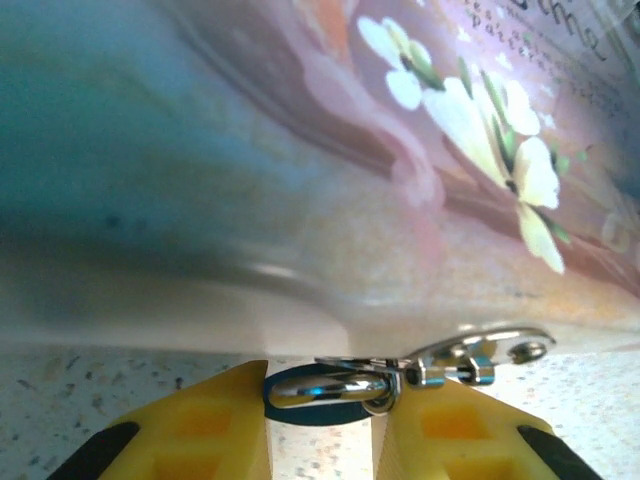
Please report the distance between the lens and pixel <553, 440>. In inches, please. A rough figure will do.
Approximately 2 in.
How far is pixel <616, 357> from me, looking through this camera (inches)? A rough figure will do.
Approximately 10 in.
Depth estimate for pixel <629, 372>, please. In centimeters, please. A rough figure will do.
Approximately 26 cm.
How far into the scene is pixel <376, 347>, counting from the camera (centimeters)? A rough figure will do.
Approximately 6 cm.
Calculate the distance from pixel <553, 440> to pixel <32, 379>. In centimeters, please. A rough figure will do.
Approximately 11 cm.
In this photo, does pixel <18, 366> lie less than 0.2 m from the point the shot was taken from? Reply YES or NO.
YES.
